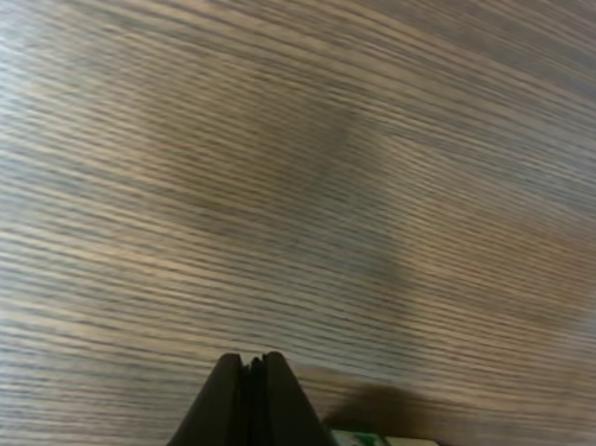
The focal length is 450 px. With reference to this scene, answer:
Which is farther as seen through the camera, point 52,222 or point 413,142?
point 413,142

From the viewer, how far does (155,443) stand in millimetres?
155

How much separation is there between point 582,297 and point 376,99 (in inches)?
5.56

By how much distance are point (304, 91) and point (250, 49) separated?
0.021 meters

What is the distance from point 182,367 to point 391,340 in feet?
0.267

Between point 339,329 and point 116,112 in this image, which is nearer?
point 116,112

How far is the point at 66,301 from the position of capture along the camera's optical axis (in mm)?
132

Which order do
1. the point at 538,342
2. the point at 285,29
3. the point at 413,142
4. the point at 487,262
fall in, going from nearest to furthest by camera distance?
the point at 285,29
the point at 413,142
the point at 487,262
the point at 538,342

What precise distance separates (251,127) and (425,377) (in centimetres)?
12.6

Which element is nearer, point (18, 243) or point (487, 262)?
point (18, 243)

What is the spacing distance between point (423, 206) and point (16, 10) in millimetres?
142

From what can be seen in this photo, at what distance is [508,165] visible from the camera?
18.1 centimetres

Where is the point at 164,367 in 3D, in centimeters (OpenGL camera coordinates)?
(-4.5, -4.8, -14.9)

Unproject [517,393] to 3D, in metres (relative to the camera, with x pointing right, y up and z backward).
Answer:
(0.099, -0.078, -0.217)

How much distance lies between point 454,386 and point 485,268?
54mm

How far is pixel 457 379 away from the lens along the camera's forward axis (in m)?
0.200

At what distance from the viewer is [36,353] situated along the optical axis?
5.20 inches

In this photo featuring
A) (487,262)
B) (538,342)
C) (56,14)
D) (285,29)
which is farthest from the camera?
(538,342)

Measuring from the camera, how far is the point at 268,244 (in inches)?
5.97

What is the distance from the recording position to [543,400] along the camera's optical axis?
0.737 ft

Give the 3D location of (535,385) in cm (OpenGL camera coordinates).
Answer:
(10.9, -7.5, -22.0)

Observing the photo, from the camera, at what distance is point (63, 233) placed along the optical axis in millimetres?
127

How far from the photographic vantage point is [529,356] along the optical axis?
0.699 ft
